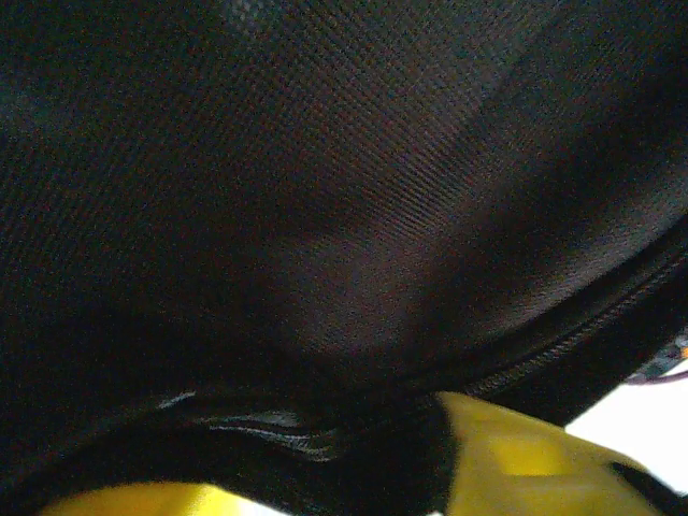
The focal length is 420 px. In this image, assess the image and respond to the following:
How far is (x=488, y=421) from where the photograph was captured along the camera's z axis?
77mm

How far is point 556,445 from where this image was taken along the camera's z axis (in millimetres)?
70

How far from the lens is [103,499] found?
0.06 metres
